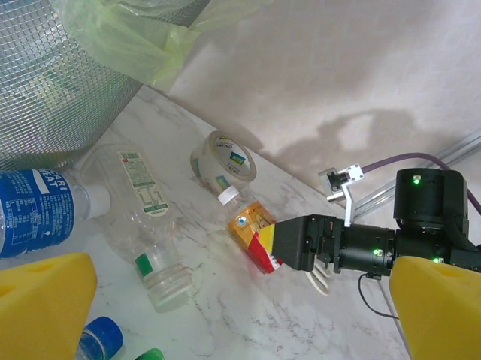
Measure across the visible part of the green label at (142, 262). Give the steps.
Real span ~ 1.8 cm
Opposite edges: (139, 255), (148, 273)
Span in the image = sqrt((148 - 139)**2 + (273 - 255)**2) = 20 px
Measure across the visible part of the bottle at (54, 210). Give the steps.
Real span ~ 5.8 cm
Opposite edges: (54, 171), (54, 244)
Span in the image = 244 - 171 = 73 px
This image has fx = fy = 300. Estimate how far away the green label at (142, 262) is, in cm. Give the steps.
Distance from the camera = focal length * real span / span in the image = 300 * 1.8 / 20 = 27.0 cm
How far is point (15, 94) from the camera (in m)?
0.188
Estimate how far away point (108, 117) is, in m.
0.264
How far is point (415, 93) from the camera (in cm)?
59.1
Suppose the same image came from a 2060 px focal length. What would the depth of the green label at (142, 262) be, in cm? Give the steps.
Distance from the camera = focal length * real span / span in the image = 2060 * 1.8 / 20 = 185.4 cm
